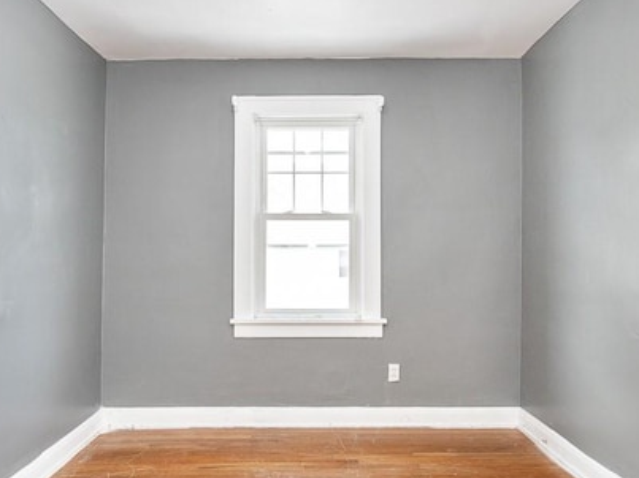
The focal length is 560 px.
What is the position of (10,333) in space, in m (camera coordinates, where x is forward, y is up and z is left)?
(2.59, -0.44, 1.45)

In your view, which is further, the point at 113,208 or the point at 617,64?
the point at 113,208

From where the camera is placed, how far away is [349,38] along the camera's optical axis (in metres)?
3.55

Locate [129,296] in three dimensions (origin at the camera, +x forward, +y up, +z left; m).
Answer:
(3.79, -0.40, 1.30)

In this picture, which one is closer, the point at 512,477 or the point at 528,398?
the point at 512,477

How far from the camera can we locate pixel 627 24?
8.64 ft

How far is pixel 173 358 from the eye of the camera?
3781 mm

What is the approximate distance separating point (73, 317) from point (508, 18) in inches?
121

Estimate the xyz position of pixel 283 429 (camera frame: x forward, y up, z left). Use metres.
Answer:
(3.70, -1.28, 0.24)

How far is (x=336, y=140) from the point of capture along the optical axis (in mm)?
3934

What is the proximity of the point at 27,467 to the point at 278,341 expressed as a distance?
167cm

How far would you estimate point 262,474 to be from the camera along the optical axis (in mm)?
2917

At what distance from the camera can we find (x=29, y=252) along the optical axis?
9.22ft

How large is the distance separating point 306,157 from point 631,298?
218cm

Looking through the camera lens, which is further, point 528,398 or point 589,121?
point 528,398

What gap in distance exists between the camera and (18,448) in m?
2.64

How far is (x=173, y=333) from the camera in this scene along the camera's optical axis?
149 inches

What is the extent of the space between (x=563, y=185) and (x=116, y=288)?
2.89 metres

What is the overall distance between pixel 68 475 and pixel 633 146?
3.21 metres

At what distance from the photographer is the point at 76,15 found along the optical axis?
10.4 ft

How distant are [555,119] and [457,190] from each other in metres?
0.77
